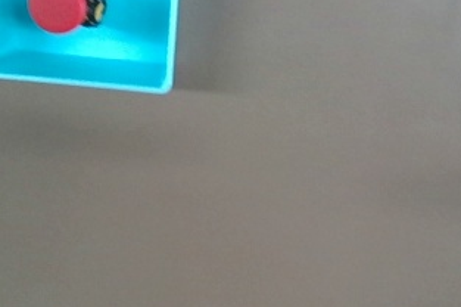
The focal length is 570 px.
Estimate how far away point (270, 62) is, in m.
0.478
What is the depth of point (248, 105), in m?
0.486
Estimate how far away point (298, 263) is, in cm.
52.3
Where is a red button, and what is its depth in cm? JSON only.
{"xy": [58, 0], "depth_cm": 38.2}
